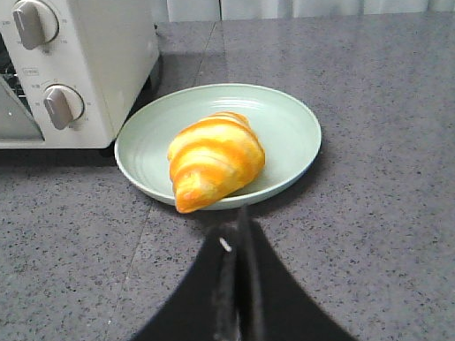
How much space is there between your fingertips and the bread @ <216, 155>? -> around 222 millimetres
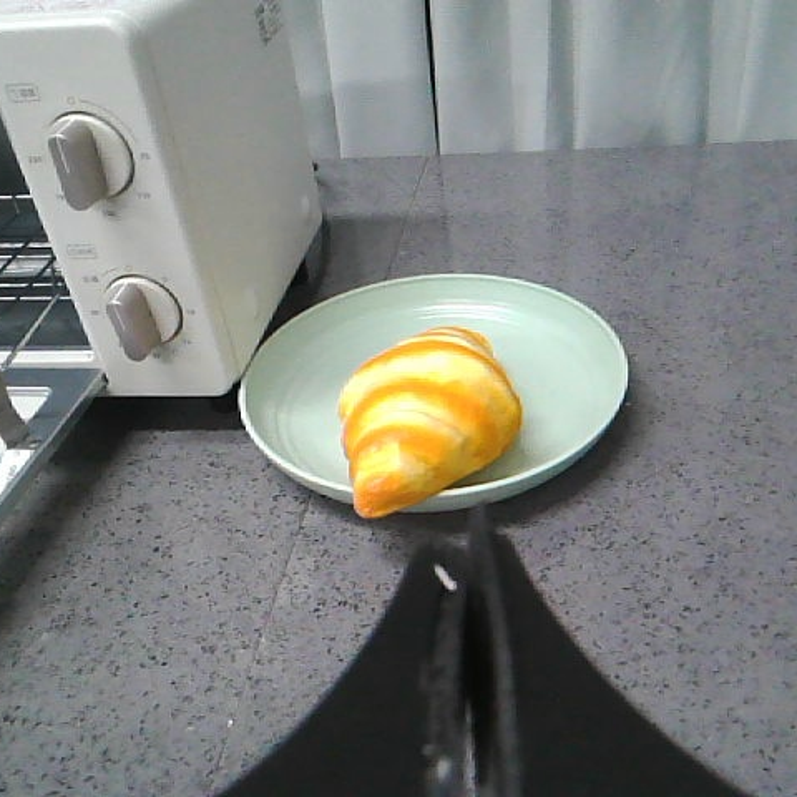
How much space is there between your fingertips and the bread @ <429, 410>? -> around 221 millimetres
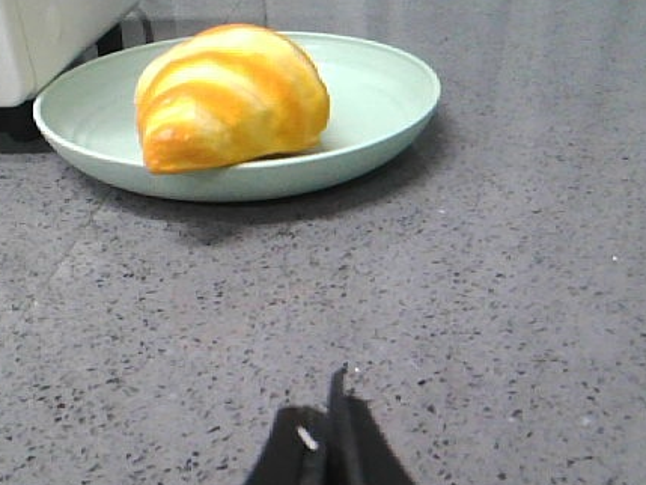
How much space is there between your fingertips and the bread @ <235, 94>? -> around 193 millimetres
